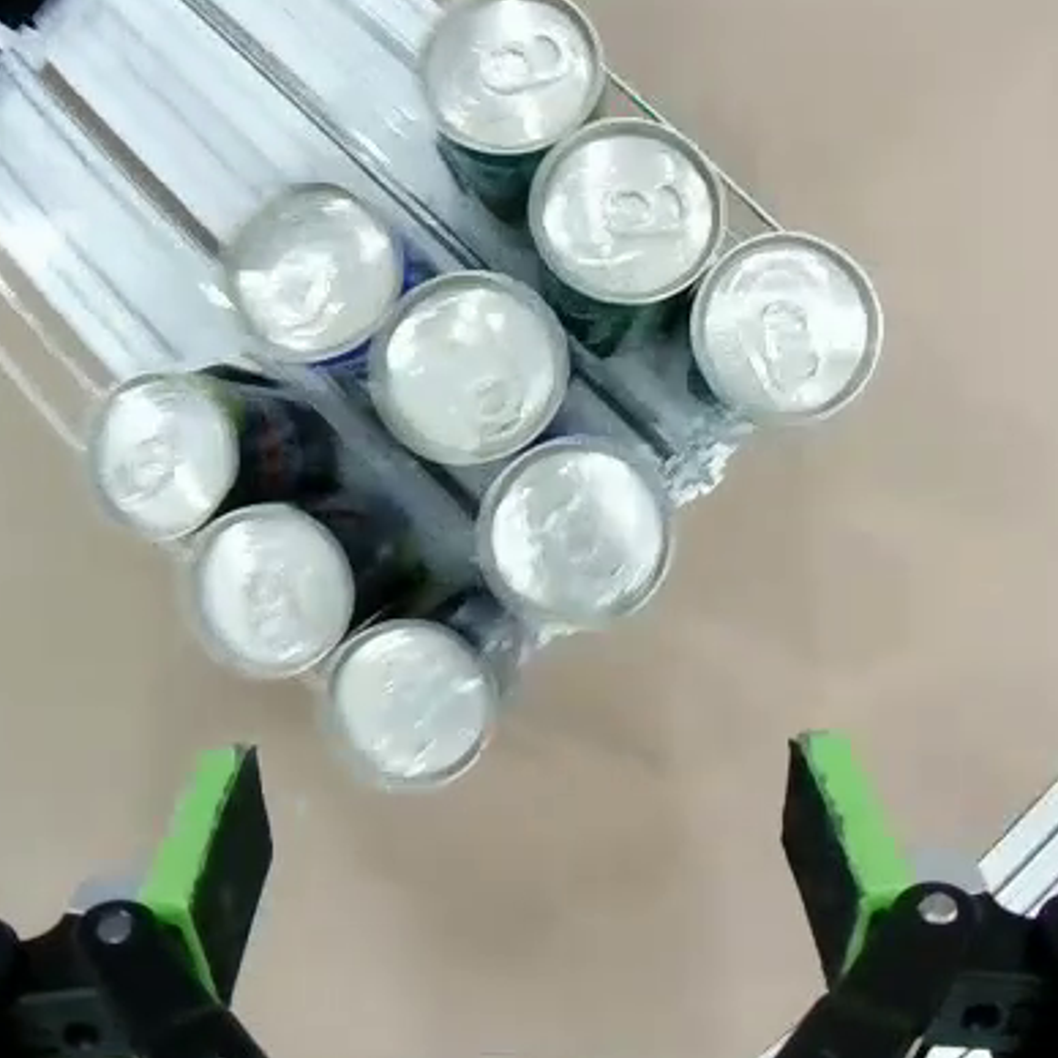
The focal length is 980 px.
**Question:** What width must the gripper clear to close on the silver can tops?
A. 5.0 centimeters
B. 8.7 centimeters
C. 15.2 centimeters
D. 2.9 centimeters
**Answer:** A

**Question:** In terms of depth, which comes first from the camera: the silver can tops or the lanes?
A. the silver can tops
B. the lanes
**Answer:** A

